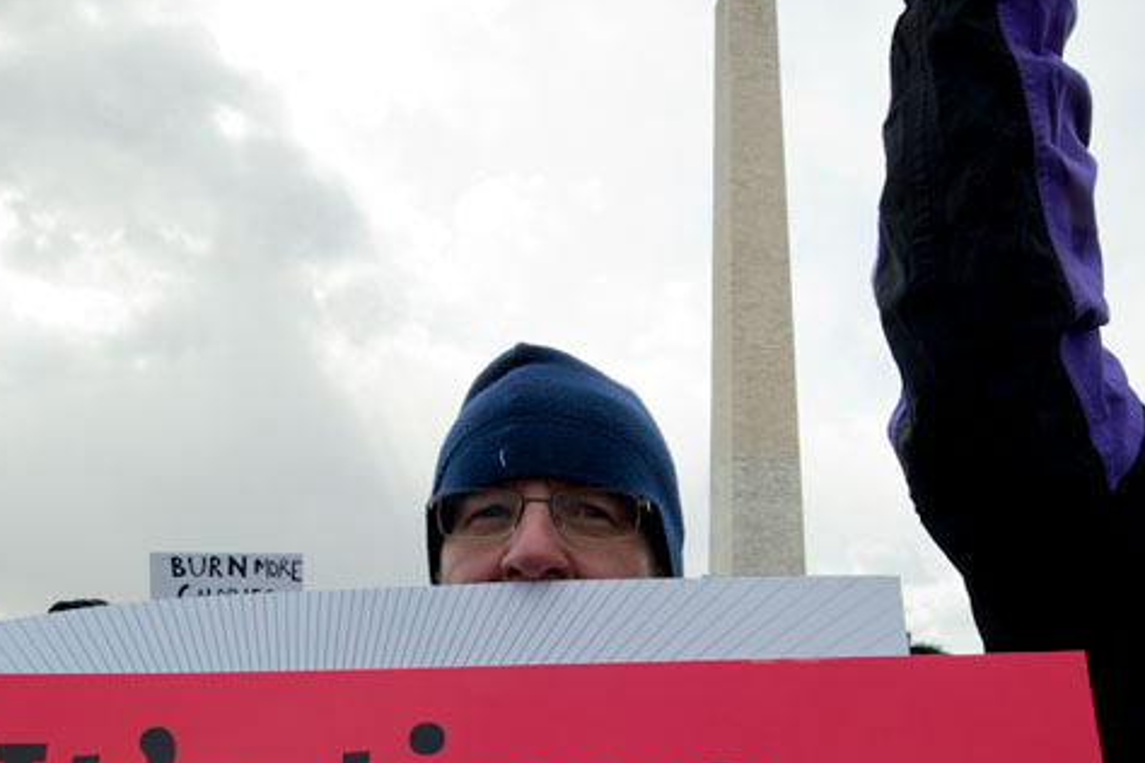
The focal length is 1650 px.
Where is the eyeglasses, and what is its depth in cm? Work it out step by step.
Position in the image: (559, 508)
Edge pixels: (426, 510), (646, 515)
Apparent span = √((646 - 426)² + (515 - 510)²) = 220 px
True span ≈ 14.0 cm
Distance from the camera = focal length × true span / apparent span = 1650 × 14.0 / 220 = 105.0 cm
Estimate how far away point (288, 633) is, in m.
0.730
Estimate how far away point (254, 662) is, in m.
0.719
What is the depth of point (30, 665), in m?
0.723
